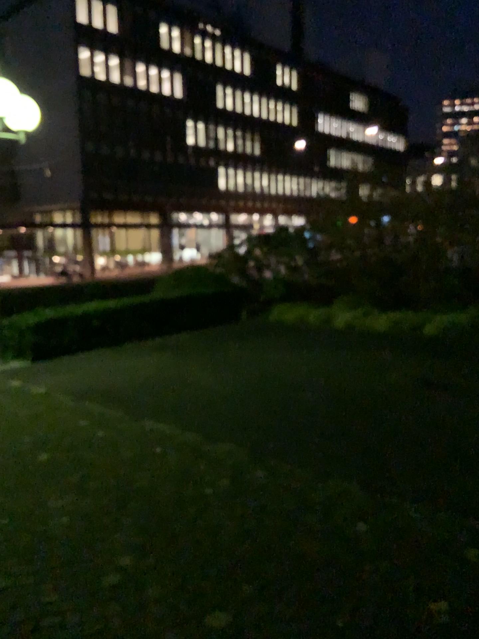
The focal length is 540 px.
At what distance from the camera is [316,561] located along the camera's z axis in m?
2.63

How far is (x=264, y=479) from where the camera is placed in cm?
358

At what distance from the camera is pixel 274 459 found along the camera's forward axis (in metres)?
3.93

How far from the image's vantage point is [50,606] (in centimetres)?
238

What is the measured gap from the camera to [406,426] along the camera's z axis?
14.8 feet

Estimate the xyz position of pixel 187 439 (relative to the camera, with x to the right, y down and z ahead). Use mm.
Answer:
(-416, 1028, 4391)

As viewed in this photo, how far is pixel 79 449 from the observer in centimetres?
422

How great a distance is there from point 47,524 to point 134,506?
50 centimetres

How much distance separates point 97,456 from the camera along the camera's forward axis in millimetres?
4066

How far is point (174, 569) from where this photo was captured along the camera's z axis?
8.57 feet

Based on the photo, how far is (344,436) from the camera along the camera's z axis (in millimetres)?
4332

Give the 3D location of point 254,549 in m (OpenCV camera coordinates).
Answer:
(0.08, 1.20, 2.76)

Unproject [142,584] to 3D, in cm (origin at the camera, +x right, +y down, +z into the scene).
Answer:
(-45, 126, 251)

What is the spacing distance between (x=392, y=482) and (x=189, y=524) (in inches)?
53.2
